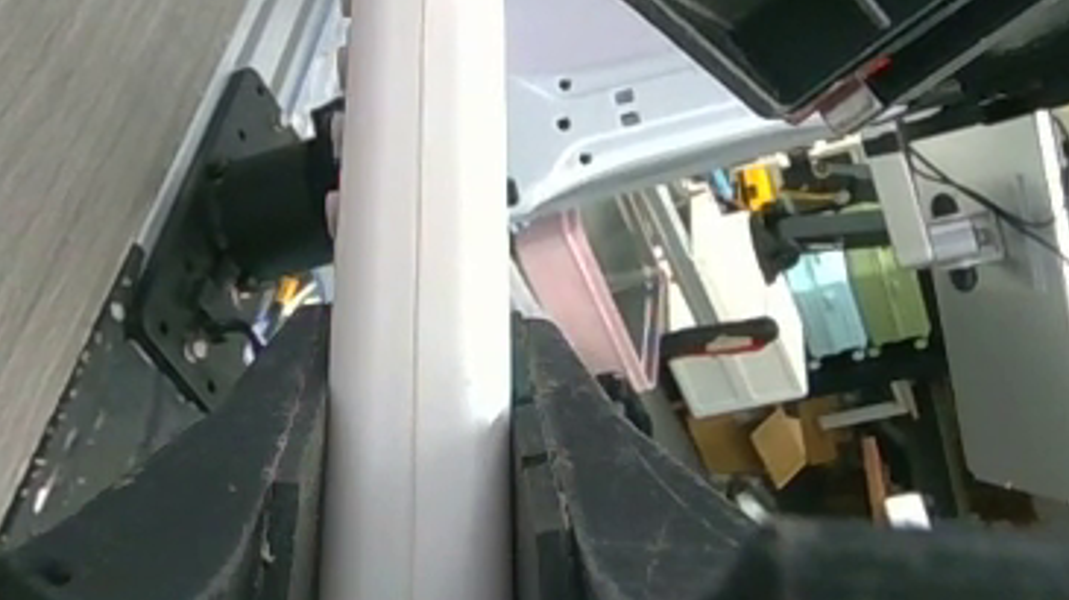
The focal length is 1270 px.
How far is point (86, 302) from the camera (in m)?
0.53
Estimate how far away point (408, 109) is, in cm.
12.8
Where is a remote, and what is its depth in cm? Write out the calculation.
Position in the image: (426, 51)
Opposite edges: (338, 294), (508, 294)
Apparent span = 508 - 338 = 170 px
True span: about 1.6 cm
Distance from the camera = focal length * true span / apparent span = 1270 * 1.6 / 170 = 12.0 cm
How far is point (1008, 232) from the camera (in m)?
1.03
